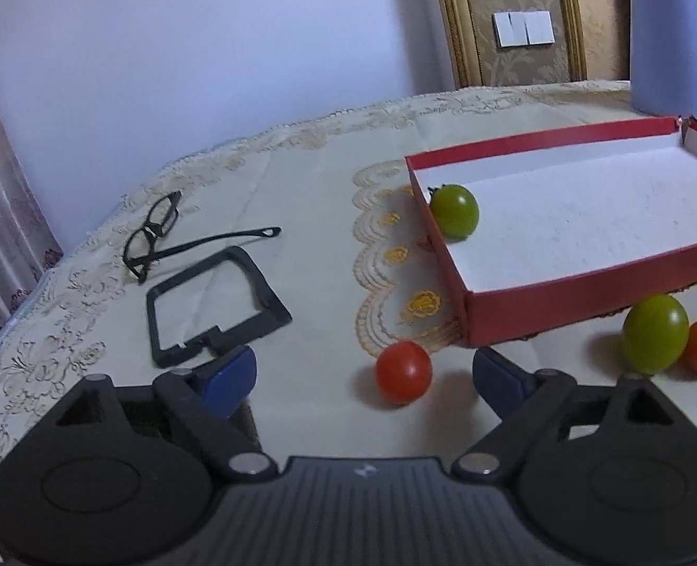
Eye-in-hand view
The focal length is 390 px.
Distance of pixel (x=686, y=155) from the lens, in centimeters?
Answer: 26.7 centimeters
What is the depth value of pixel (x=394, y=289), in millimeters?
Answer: 233 millimeters
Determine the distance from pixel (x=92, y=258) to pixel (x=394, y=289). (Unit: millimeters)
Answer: 381 millimeters
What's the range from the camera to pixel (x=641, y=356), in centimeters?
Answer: 12.9 centimeters
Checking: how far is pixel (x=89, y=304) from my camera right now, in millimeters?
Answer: 313 millimeters
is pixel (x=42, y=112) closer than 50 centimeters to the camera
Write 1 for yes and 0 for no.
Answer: 0
